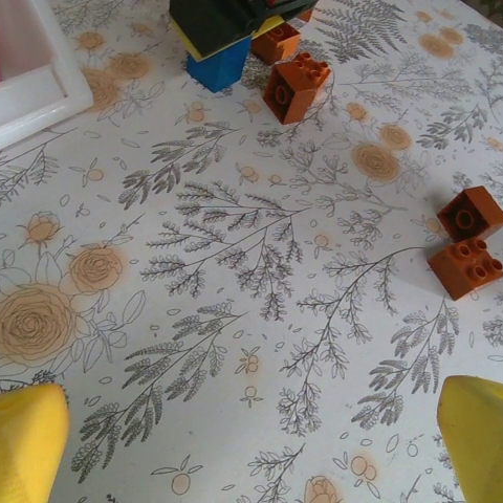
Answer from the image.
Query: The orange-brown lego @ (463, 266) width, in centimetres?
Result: 3.5 cm
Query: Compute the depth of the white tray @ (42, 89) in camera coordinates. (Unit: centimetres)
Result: 22.5 cm
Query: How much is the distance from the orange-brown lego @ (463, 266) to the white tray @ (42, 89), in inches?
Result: 10.7 in
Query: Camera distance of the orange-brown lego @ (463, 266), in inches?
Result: 10.1 in
